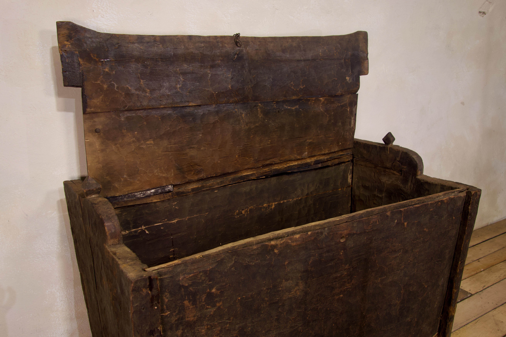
**Question:** how long the dark wood plank @ (206, 67) is, in feet? Round it. Spell it out.
**Answer:** Four feet.

